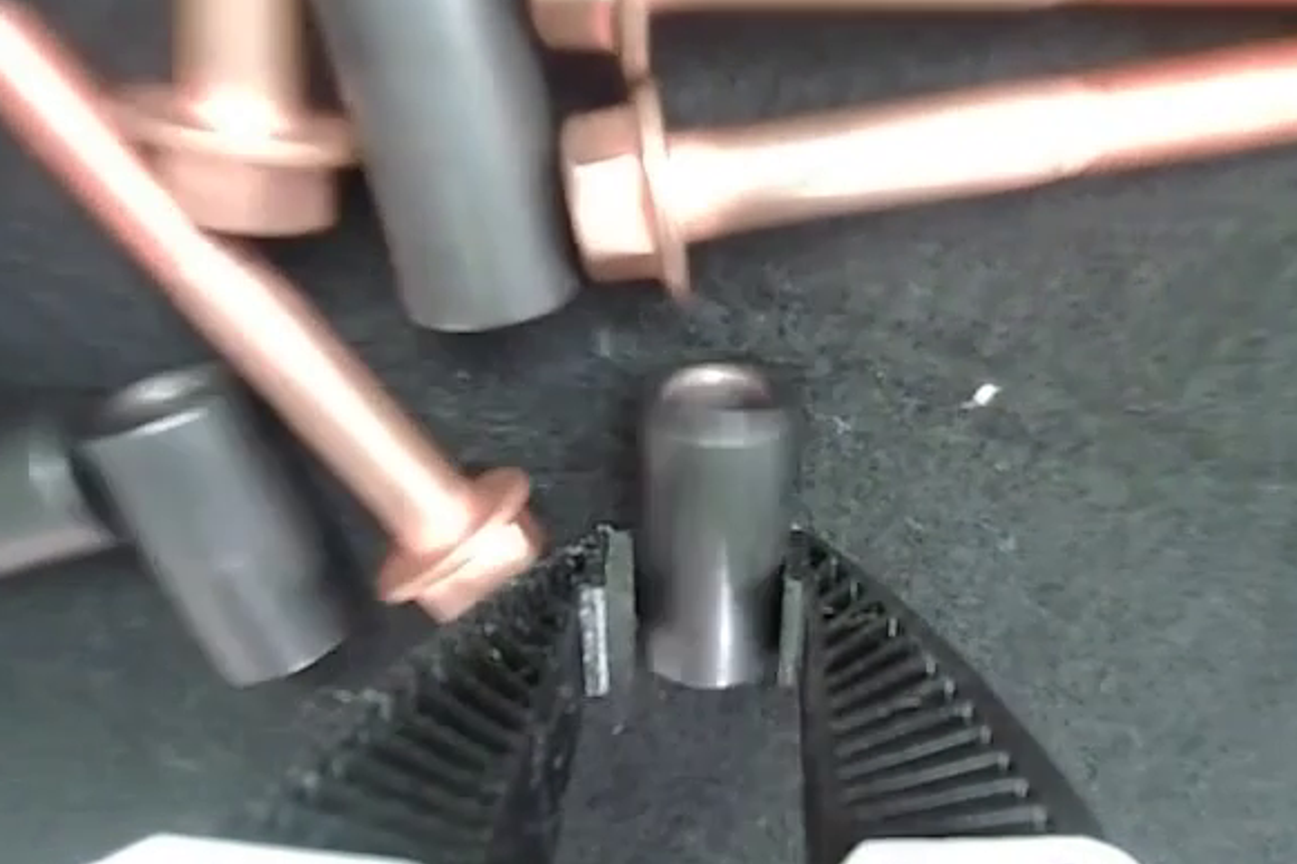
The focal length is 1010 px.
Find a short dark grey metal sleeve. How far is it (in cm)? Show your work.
Pixel: (713, 490)
Endpoints: (715, 688), (718, 362)
Size in the image = √((718 − 715)² + (688 − 362)²) = 326 px
Physical size ≈ 4.0 cm
Depth = focal length × physical size ÷ size in the image = 1010 × 4.0 ÷ 326 = 12.4 cm
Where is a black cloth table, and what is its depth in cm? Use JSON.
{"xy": [1119, 557], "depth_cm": 13.4}
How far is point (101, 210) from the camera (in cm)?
10.7
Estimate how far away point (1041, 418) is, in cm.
12.5
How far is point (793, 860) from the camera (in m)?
0.168
